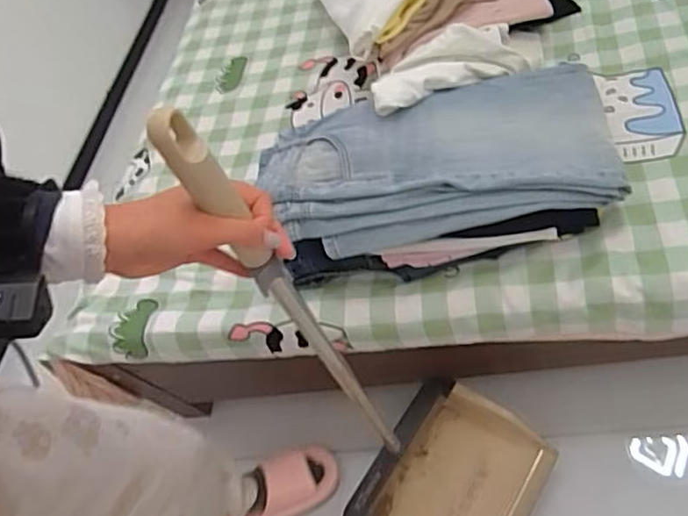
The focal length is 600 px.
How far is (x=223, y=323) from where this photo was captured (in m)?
0.99

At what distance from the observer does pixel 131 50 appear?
7.552ft

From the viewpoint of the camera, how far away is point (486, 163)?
80.3 centimetres

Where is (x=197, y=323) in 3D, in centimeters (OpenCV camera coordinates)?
(-21.9, 9.2, 100.0)

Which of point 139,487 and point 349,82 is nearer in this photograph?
point 139,487

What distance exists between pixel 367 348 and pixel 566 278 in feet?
1.06

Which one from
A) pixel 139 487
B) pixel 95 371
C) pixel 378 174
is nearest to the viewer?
pixel 139 487

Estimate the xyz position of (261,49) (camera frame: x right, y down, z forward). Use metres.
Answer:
(-0.184, -0.473, 1.332)

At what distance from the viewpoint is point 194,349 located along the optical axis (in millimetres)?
1018

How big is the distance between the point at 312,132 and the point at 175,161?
1.764ft

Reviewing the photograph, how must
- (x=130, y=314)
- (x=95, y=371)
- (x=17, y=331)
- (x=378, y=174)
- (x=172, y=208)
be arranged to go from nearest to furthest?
(x=17, y=331) → (x=172, y=208) → (x=378, y=174) → (x=130, y=314) → (x=95, y=371)

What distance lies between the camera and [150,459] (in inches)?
28.84

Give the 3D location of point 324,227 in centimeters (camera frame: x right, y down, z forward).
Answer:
(-2.3, -4.5, 83.2)

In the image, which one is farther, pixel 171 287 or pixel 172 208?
pixel 171 287

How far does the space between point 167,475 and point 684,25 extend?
1067 millimetres

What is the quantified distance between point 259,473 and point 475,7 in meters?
0.95

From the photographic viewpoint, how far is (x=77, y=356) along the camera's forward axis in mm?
1064

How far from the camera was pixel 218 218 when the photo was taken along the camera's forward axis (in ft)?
1.41

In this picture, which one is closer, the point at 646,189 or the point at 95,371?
the point at 646,189

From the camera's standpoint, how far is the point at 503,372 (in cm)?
110.4

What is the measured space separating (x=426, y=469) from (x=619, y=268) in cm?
49.6

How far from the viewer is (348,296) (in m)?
0.93

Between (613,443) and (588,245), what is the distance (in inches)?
18.33
